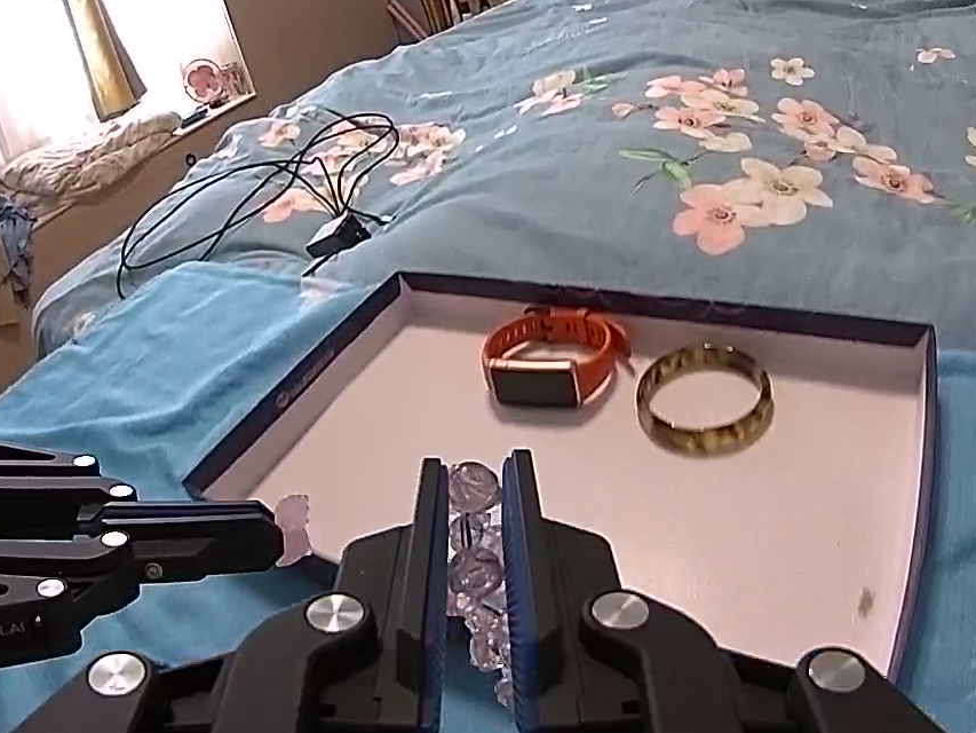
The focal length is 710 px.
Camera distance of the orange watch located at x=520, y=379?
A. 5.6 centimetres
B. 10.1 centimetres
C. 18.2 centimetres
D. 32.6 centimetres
D.
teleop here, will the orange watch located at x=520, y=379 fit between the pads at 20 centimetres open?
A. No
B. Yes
B.
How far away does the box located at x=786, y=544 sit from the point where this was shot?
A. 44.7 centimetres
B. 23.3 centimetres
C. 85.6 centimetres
B.
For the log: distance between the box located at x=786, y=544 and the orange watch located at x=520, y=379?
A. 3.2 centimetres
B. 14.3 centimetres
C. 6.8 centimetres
B.
